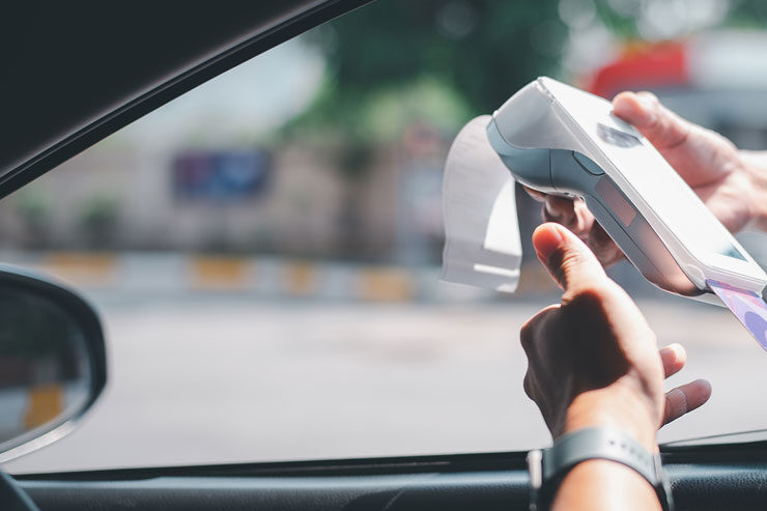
The purple credit card near (760, 320) sits 24.4 inches from the camera.
The wristwatch near (587, 451) appears at a camera distance of 22.1 inches.
Taking depth into account, the purple credit card near (760, 320) and the wristwatch near (587, 451) are 4.4 inches apart.
The depth of the surface at (718, 488) is 31.2 inches.
